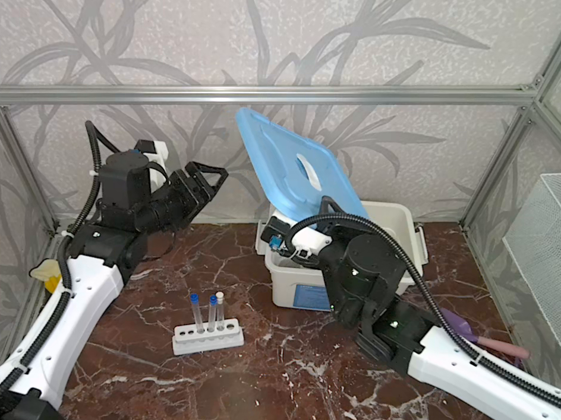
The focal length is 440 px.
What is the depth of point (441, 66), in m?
0.95
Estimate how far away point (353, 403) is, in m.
0.91
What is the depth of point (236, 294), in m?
1.09
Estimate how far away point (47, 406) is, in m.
0.43
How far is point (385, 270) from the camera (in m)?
0.50
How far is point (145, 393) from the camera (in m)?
0.93
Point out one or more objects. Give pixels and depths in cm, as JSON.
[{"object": "white test tube rack", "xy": [188, 338], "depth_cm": 96.6}]
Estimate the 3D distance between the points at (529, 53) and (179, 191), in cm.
81.4
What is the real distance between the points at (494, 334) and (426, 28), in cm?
69.5
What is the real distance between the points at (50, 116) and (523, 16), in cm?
103.5
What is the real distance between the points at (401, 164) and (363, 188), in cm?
11.6
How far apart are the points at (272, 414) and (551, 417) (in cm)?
54.5
